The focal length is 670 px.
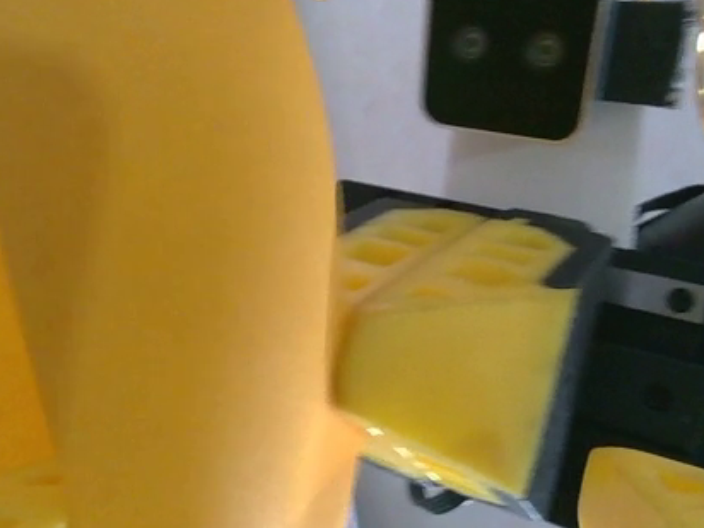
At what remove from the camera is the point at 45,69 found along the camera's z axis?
6.1 centimetres

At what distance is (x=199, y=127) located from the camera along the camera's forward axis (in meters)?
0.067

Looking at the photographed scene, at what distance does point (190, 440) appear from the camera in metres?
0.073

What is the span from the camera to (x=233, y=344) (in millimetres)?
73

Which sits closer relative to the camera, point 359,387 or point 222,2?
point 222,2

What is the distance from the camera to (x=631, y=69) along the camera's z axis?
0.153 meters

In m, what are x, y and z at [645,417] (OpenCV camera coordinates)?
(0.066, 0.035, 0.148)

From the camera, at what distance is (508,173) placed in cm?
17.6

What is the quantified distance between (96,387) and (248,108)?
3.2cm

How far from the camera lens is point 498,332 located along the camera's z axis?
100mm

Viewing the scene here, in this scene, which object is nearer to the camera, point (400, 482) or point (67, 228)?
point (67, 228)

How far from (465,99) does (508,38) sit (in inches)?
0.71

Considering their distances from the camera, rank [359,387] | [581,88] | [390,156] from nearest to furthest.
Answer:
[359,387] < [581,88] < [390,156]

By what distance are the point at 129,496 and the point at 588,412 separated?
11.4cm

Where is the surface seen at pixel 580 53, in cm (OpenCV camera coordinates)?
(5.2, -4.8, 15.2)

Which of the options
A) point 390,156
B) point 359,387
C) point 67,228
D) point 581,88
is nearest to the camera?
point 67,228

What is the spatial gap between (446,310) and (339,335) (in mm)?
16

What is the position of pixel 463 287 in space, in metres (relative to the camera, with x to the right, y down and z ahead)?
(0.018, 0.004, 0.106)

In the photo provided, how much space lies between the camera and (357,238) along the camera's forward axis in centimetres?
12.7

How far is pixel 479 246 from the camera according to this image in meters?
0.125

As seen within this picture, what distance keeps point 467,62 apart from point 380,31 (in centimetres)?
59.4

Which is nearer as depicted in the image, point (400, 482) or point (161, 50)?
point (161, 50)
